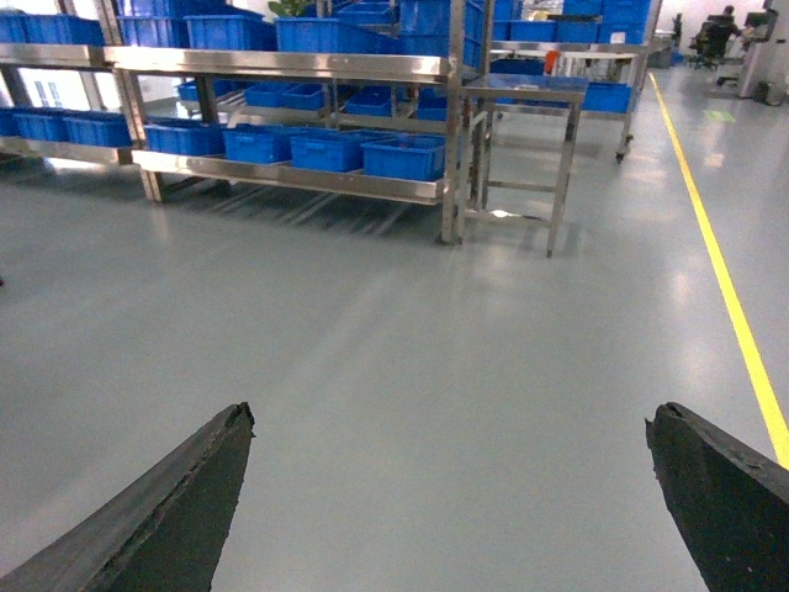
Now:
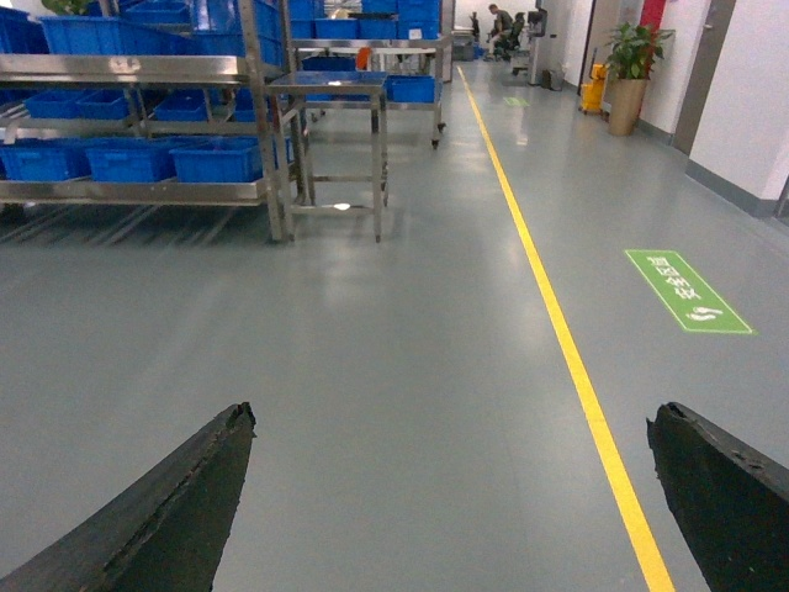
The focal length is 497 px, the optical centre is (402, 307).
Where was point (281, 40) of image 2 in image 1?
[481, 41]
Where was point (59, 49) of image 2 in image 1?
[286, 47]
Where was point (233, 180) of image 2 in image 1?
[415, 178]
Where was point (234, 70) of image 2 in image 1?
[436, 71]
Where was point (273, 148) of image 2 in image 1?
[457, 150]
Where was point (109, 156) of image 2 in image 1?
[309, 144]
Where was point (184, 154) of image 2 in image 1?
[374, 149]
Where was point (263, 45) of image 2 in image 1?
[464, 46]
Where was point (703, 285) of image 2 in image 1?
out of view
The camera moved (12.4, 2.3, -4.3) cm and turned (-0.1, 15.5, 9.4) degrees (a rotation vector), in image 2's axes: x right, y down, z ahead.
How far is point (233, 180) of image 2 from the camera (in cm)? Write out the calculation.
Match in image 1: (415, 178)
Lens distortion: small
Corrected for the turn = (415, 178) rotated by (0.1, -15.5, -9.4) degrees = (256, 183)
Shift in x = 256 - 233 = 23 px
Pixels from centre = 256 - 402 = -146 px
Depth = (focal length * move right - pixels from centre * move ahead) / shift = (497 * 12.4 - (-146) * (-4.3)) / 23 = (6162.8 - 627.8) / 23 = 5535 / 23 = 240.7 cm
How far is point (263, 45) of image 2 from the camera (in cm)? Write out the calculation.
Match in image 1: (464, 46)
Lens distortion: small
Corrected for the turn = (464, 46) rotated by (0.1, -15.5, -9.4) degrees = (285, 45)
Shift in x = 285 - 263 = 22 px
Pixels from centre = 285 - 402 = -117 px
Depth = (focal length * move right - pixels from centre * move ahead) / shift = (497 * 12.4 - (-117) * (-4.3)) / 22 = (6162.8 - 503.1) / 22 = 5659.7 / 22 = 257.3 cm
